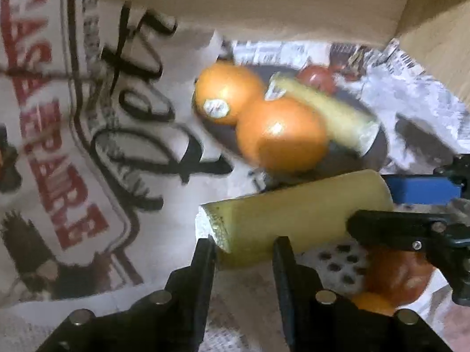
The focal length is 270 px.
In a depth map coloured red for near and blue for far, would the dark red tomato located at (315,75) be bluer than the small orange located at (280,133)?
yes
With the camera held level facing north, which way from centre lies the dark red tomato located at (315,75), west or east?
east
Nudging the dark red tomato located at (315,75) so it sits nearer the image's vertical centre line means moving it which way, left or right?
left
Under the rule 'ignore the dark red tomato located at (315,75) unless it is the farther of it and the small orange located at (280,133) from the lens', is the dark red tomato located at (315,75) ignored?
no
